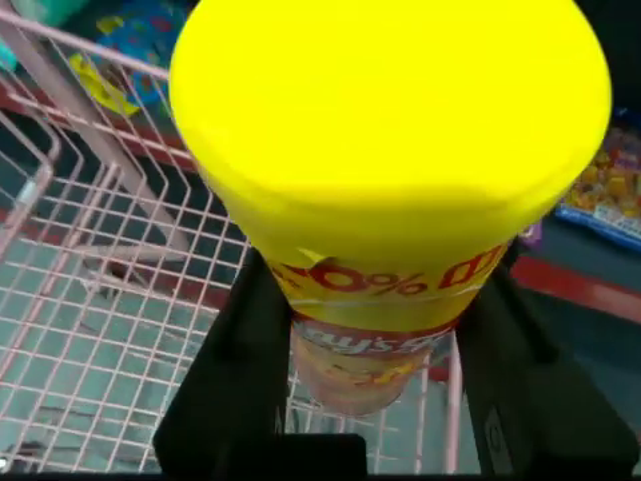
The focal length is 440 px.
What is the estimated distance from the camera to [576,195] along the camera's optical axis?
0.540m

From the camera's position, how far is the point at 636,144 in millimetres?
589

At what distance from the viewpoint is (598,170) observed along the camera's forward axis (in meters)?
0.560

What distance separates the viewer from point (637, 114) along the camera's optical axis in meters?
0.625

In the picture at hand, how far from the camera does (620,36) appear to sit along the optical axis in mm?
554

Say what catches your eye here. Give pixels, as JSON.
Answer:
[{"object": "yellow lid", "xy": [391, 147]}]

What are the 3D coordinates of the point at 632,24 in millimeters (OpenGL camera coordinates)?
(399, 276, -538)

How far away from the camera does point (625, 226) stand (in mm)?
523

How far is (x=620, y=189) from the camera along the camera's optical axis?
550 millimetres

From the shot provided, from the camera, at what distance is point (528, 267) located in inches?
20.71

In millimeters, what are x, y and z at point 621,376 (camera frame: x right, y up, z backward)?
(636, -286, -876)
